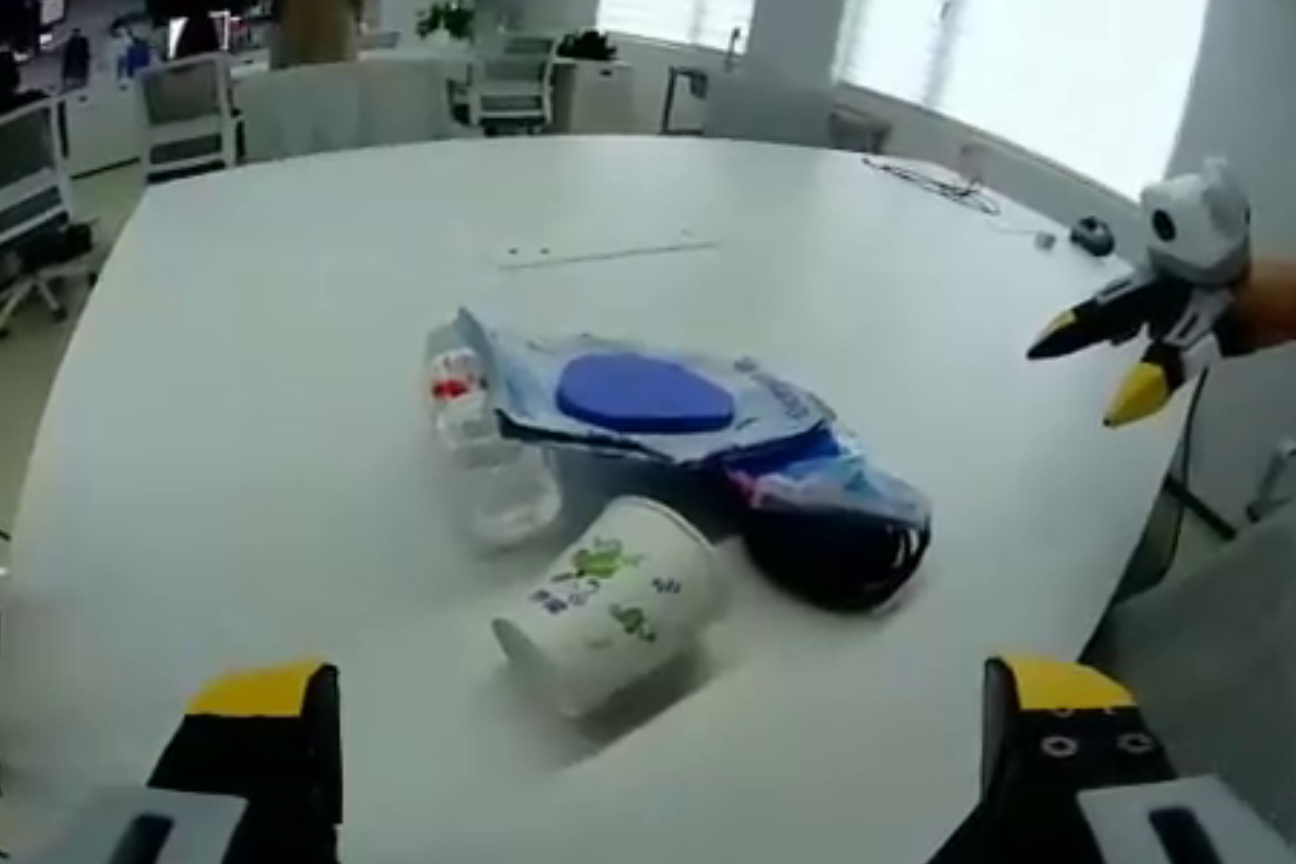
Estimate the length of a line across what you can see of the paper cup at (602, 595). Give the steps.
Actual size ≈ 6.1 cm
Opposite edges: (562, 555), (668, 661)
Size in the image = sqrt((668 - 562)^2 + (661 - 555)^2) = 150 px
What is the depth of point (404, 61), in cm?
101.9
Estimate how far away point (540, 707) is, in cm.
23.3
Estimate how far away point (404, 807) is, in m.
0.18
